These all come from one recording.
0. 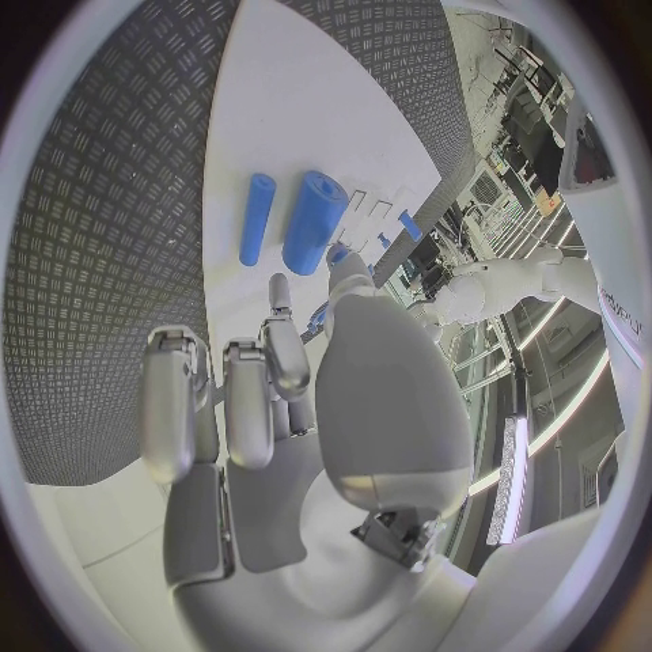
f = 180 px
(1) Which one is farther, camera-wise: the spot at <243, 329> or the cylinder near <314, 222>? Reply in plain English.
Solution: The spot at <243, 329>, I'd say.
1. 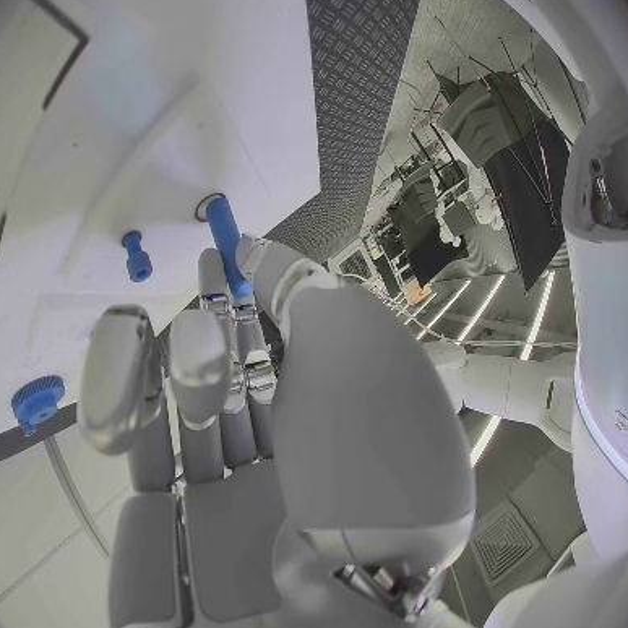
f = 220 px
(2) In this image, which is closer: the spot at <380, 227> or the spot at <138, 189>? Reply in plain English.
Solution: The spot at <138, 189> is nearer.
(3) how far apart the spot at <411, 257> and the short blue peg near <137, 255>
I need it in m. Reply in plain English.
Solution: roughly 2.605 meters
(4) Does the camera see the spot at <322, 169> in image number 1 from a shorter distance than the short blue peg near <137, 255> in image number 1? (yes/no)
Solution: No
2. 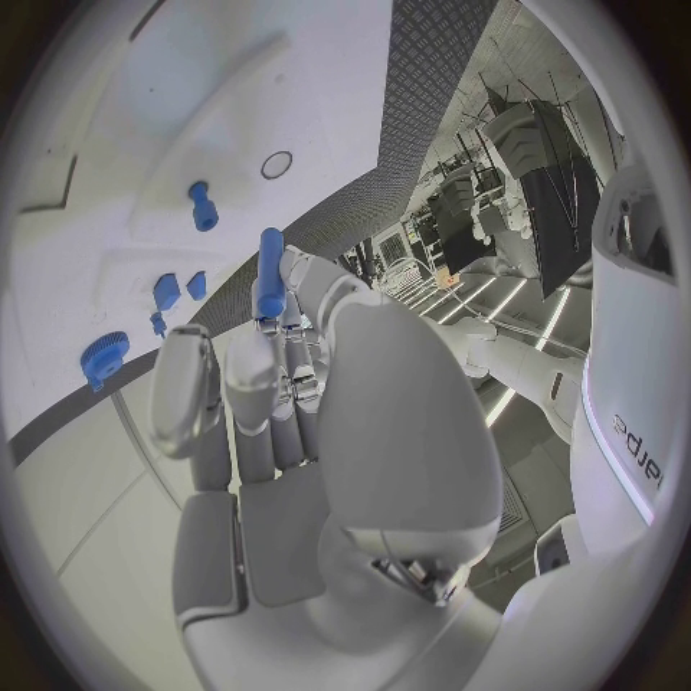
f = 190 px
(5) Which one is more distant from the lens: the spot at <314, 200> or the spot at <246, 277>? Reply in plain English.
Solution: The spot at <246, 277> lies farther out.
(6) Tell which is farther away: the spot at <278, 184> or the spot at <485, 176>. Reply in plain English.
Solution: It would be the spot at <485, 176>.
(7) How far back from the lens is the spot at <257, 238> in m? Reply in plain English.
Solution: 0.178 meters.
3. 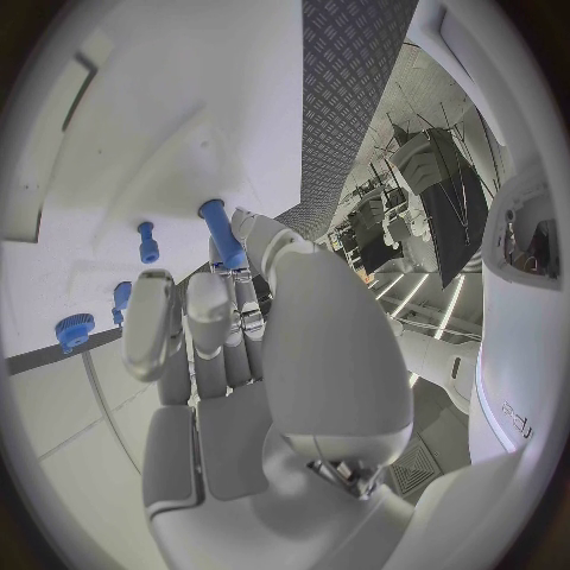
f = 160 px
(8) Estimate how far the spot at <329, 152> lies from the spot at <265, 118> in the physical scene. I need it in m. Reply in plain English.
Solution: ~0.092 meters
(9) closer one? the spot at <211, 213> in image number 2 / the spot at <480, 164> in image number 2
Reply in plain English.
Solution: That's the spot at <211, 213> in image number 2.
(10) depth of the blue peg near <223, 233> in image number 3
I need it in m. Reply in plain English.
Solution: Its depth is about 0.108 meters.
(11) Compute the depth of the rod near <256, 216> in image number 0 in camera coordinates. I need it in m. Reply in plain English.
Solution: About 0.096 meters from the camera.
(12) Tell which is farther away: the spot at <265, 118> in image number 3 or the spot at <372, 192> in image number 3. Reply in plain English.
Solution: It would be the spot at <372, 192> in image number 3.
